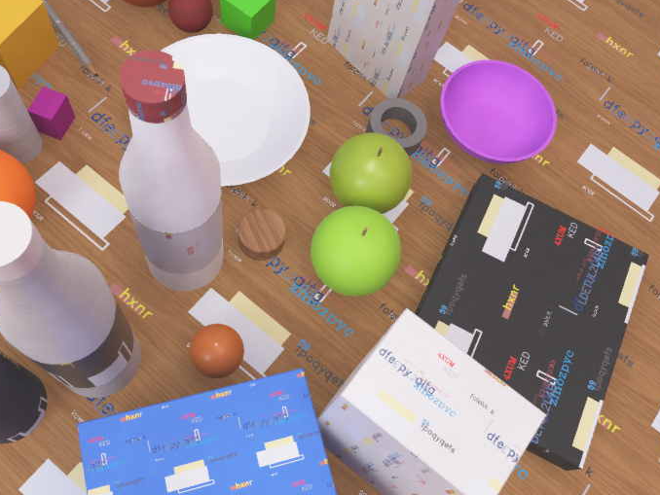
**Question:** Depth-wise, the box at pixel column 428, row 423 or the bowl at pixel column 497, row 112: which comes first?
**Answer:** The box.

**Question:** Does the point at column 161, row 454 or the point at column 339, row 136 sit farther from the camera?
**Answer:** The point at column 339, row 136.

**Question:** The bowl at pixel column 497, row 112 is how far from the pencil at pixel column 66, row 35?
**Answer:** About 393 mm.

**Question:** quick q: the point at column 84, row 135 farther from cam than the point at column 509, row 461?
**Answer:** Yes.

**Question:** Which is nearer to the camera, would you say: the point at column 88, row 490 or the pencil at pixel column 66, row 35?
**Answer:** The point at column 88, row 490.

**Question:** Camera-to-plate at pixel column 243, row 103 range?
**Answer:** About 573 mm.

